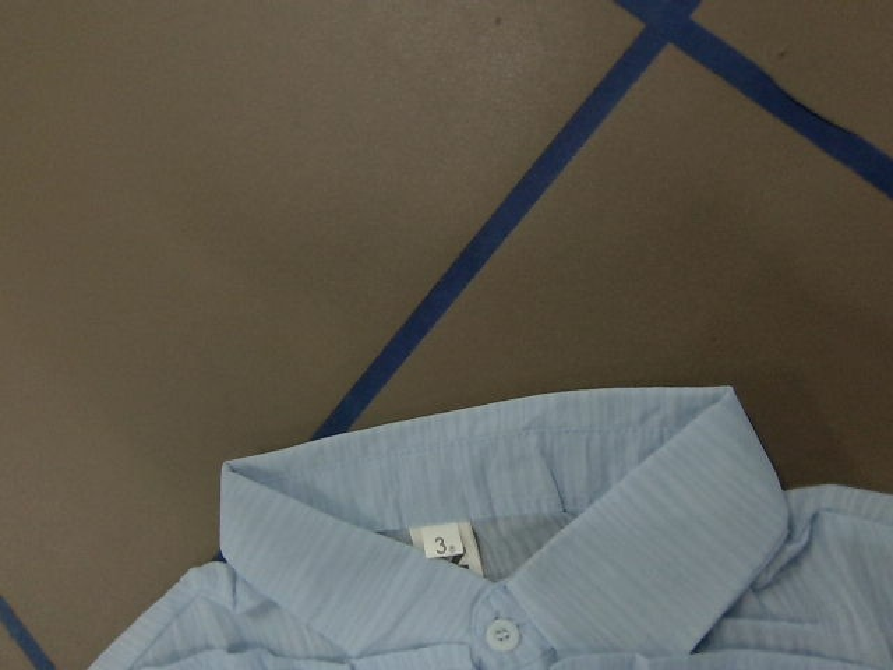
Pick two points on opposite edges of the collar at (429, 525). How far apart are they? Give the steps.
Real span ~ 21.6 cm
Endpoints: (220, 530), (787, 517)
Apparent span = sqrt((787 - 220)**2 + (530 - 517)**2) = 567 px
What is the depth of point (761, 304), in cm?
21.7
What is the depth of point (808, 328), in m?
0.213
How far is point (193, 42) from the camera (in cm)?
28.2
